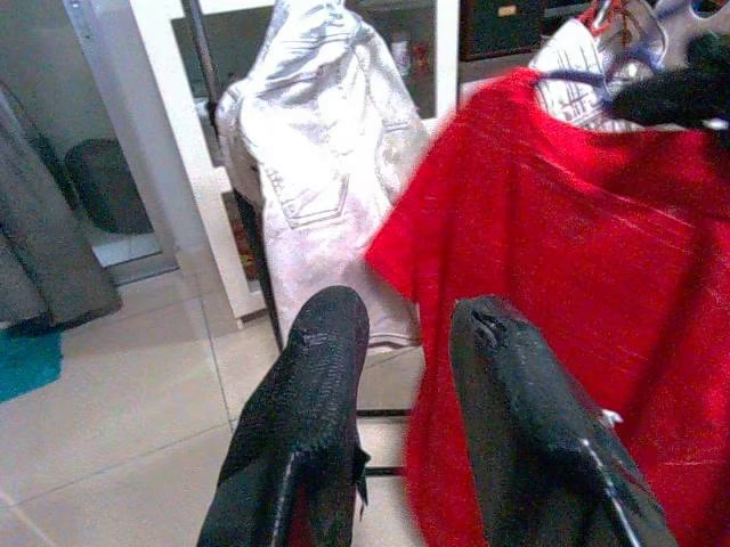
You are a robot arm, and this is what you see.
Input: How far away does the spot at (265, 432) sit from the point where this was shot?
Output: 2.5 inches, roughly.
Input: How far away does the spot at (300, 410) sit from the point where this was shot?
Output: 2.5 inches, roughly.
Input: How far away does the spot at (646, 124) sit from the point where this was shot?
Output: 11.2 inches, roughly.
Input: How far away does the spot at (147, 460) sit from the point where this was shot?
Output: 40.1 inches, roughly.
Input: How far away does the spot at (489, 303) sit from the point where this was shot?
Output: 3.4 inches, roughly.
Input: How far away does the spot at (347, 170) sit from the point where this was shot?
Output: 22.1 inches, roughly.
